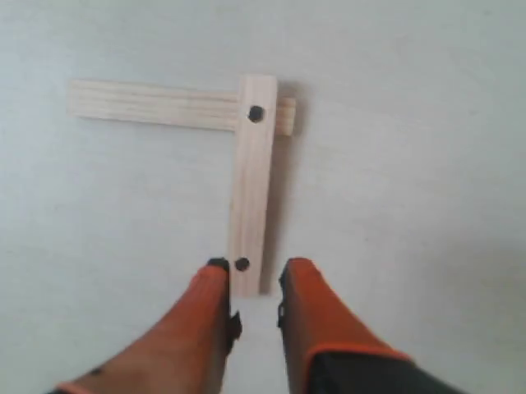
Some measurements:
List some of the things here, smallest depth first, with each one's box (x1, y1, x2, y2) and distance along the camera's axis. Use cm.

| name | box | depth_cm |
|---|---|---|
| wooden strip | [228, 75, 277, 296] | 18.1 |
| wooden strip | [69, 80, 296, 135] | 19.1 |

